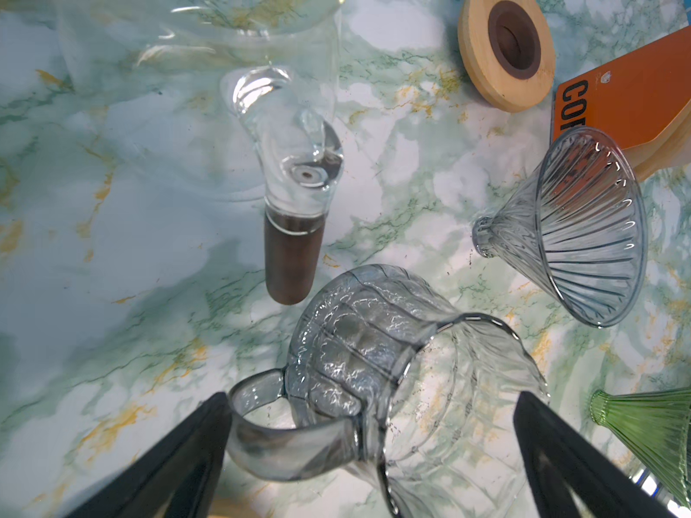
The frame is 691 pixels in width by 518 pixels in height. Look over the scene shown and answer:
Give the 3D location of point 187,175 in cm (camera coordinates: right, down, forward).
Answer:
(-8.4, -4.3, 16.3)

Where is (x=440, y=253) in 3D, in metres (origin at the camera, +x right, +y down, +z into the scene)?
(0.075, -0.004, 0.218)

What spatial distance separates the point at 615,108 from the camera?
21.6 cm

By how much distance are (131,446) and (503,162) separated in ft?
1.002

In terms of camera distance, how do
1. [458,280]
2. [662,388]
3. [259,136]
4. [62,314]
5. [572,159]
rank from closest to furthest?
[259,136] < [62,314] < [572,159] < [458,280] < [662,388]

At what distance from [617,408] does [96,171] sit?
0.423 metres

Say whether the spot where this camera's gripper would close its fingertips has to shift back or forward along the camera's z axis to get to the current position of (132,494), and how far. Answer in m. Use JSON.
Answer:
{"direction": "back", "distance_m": 0.031}

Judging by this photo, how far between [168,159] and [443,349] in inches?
8.32

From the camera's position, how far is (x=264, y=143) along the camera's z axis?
7.6 cm

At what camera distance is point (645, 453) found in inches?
8.97

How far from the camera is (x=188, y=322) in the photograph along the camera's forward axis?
0.163 metres

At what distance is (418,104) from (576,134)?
0.107 m

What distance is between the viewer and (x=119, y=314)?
15.4 cm

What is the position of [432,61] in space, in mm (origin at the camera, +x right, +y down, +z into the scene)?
(70, -148, 218)

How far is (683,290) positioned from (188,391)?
567 millimetres

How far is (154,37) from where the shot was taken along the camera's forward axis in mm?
157

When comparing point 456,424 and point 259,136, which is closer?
point 259,136

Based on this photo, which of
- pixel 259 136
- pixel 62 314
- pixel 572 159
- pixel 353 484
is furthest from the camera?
pixel 353 484

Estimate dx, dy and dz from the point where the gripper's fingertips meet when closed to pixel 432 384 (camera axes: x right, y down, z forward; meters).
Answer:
(0.057, 0.041, 0.117)

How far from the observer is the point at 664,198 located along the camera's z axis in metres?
0.341

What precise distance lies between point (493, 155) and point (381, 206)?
0.121 m

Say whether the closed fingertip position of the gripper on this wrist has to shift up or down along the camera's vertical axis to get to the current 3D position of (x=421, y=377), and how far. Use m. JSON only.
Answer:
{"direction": "down", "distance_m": 0.035}

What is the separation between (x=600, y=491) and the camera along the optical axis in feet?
0.195

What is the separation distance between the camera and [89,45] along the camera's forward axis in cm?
14.8

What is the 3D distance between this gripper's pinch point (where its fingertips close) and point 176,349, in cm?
11.4

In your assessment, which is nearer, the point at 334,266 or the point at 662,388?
the point at 334,266
